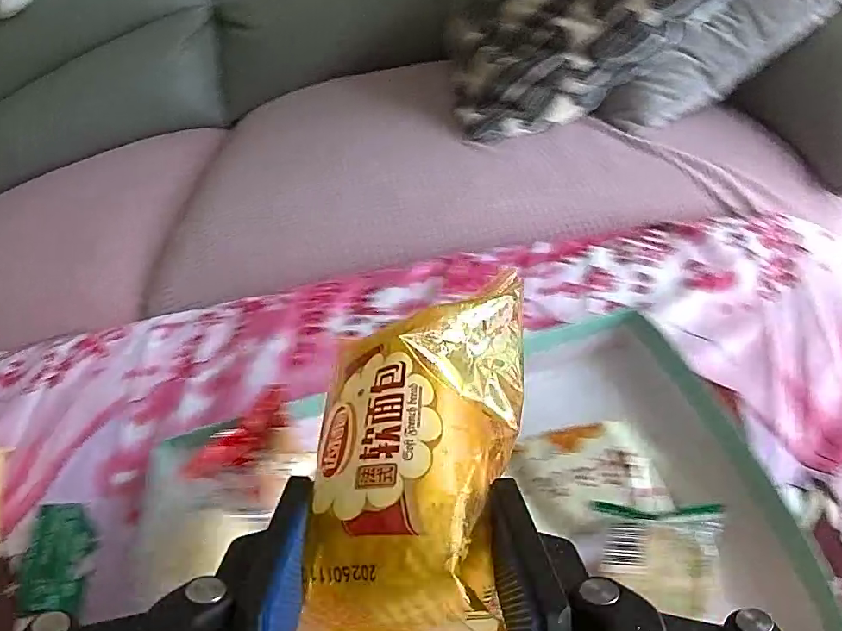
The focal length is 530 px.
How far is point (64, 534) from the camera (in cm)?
24.5
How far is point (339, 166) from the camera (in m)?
0.524
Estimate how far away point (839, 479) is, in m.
0.206
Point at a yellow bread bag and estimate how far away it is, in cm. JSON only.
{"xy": [421, 415], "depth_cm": 11.1}
